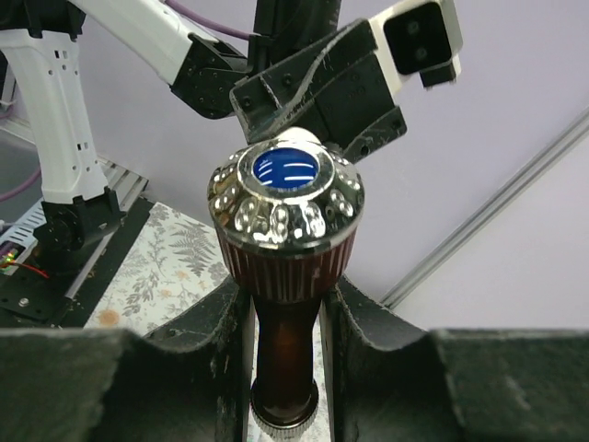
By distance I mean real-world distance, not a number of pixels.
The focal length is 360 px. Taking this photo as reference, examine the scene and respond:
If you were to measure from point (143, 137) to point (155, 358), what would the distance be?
80.4 centimetres

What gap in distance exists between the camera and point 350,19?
0.640 m

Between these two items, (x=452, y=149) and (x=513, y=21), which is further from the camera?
(x=452, y=149)

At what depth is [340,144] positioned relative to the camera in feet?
0.764

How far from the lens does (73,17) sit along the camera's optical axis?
401 millimetres

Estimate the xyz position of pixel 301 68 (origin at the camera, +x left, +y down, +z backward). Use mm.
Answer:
(-6, -101, -236)

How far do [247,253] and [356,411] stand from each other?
0.038m

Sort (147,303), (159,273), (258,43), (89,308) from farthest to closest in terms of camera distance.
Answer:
1. (159,273)
2. (147,303)
3. (89,308)
4. (258,43)

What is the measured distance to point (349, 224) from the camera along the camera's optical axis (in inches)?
3.08

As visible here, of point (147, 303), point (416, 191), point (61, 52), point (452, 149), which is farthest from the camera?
point (416, 191)

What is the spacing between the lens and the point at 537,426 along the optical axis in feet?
0.098

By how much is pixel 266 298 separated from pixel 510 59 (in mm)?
802

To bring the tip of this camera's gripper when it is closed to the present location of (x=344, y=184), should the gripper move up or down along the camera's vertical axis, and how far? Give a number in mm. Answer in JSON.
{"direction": "up", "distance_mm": 26}

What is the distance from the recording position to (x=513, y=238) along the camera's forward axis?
79.2 centimetres

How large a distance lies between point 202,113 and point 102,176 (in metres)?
0.219

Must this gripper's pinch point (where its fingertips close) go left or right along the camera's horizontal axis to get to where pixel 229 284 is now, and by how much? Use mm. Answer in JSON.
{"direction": "left", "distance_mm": 18}

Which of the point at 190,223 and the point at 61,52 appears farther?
the point at 190,223

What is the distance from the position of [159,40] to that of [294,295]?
33.4 centimetres

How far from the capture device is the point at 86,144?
0.449m

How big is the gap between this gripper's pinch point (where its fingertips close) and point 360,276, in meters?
0.882

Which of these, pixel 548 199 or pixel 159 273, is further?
pixel 548 199

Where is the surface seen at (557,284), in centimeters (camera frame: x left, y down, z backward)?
(-49.6, 11.6, -66.9)

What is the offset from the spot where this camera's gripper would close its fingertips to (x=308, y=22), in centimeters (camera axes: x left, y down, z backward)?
(-1.5, -18.2, -14.5)

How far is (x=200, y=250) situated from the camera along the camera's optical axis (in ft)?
2.453

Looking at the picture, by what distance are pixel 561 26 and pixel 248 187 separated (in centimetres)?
84.3

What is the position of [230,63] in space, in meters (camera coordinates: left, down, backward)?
(0.056, -0.144, -0.324)

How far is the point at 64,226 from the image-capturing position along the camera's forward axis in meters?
0.449
